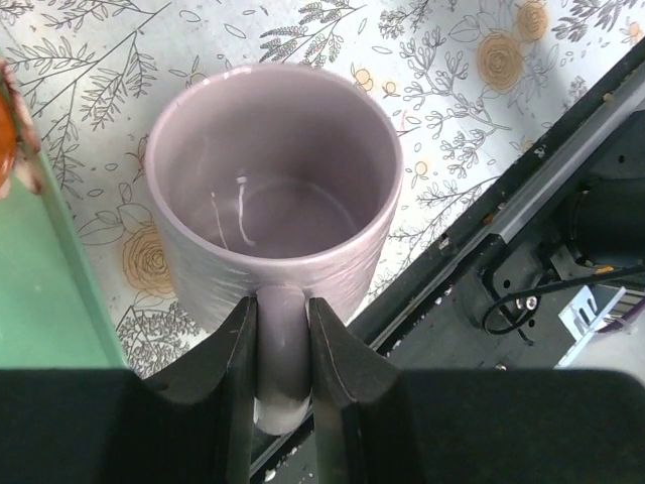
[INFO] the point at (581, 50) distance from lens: 33.5 cm
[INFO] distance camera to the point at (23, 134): 18.6 cm
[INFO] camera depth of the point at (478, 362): 31.7 cm
